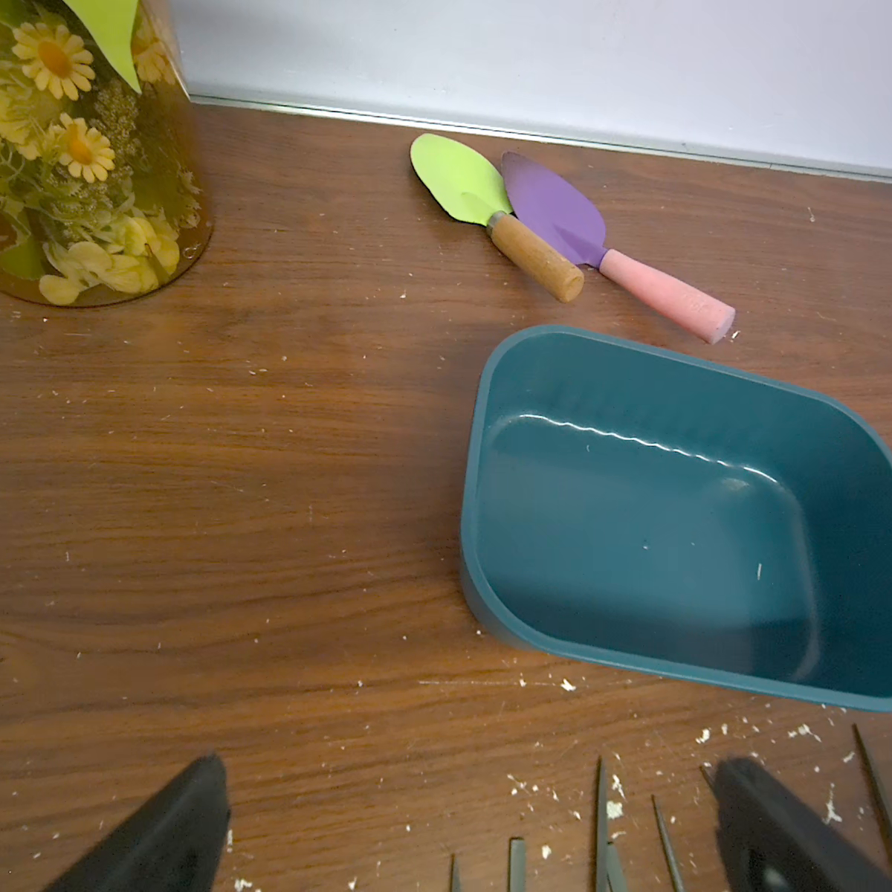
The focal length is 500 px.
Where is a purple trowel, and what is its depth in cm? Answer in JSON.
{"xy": [555, 209], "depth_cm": 40.1}
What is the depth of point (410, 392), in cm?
31.8
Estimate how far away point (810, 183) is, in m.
0.511
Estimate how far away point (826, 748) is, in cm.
28.2
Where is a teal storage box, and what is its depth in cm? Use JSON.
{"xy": [689, 528], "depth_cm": 31.2}
